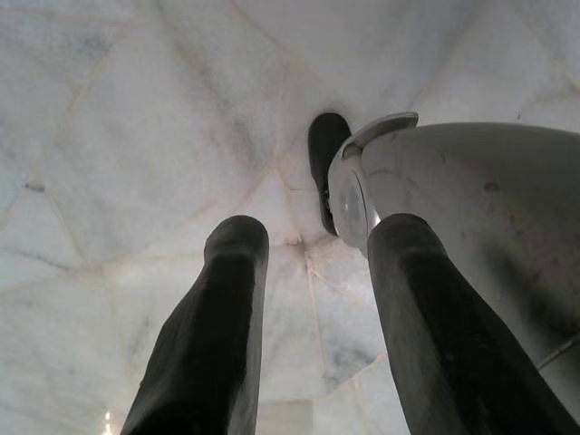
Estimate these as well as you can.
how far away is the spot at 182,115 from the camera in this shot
about 564 millimetres
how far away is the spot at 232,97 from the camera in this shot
about 556 millimetres
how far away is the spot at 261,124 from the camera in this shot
about 565 millimetres
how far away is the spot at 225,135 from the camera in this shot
about 570 millimetres
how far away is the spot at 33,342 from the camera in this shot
about 669 millimetres
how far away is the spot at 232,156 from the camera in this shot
about 578 millimetres
